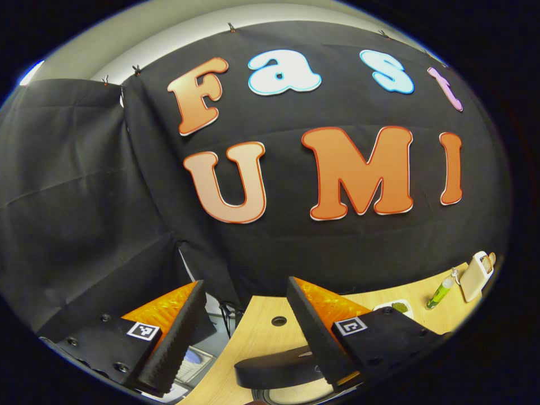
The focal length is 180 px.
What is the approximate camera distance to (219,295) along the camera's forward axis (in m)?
0.886

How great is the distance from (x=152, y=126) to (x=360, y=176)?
2.709 feet

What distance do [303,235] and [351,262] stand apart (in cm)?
22.7

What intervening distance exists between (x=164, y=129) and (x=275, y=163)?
498 millimetres

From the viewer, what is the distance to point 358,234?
1.767 ft

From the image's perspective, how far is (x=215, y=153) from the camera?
0.568 metres

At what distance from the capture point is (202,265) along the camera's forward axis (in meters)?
0.808

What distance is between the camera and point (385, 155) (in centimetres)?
43.0

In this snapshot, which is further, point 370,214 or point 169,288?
point 169,288

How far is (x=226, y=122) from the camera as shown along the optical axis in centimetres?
52.5

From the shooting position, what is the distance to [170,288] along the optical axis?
2.124 feet

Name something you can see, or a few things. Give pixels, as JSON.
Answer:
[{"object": "rice cooker", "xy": [273, 367]}]

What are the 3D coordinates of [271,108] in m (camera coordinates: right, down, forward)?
(0.016, -0.322, 0.476)

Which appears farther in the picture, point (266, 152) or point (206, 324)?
point (206, 324)

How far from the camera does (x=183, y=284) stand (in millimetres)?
746

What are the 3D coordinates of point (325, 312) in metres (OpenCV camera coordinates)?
(0.037, 0.073, 0.085)

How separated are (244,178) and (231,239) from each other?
29.5cm
